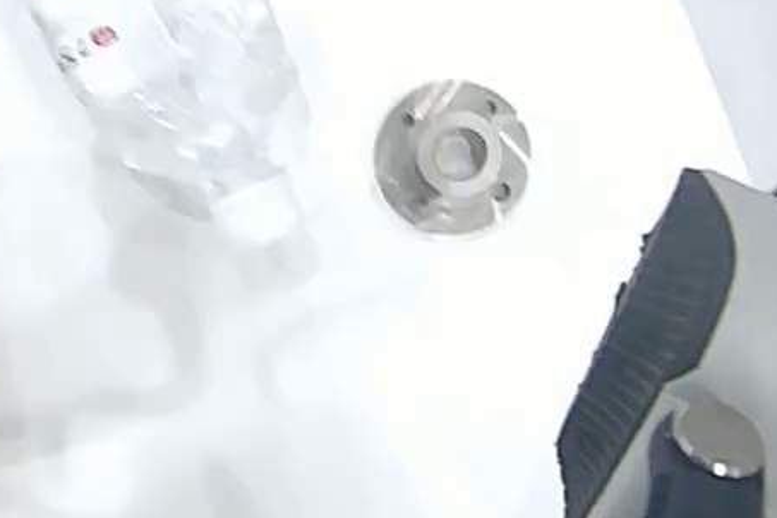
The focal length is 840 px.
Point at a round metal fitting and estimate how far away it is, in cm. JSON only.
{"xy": [451, 155], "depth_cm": 30.9}
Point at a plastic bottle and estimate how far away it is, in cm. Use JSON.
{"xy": [132, 11], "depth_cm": 27.5}
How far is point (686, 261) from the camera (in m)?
0.09
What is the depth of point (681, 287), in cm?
9.1
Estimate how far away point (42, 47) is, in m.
0.33
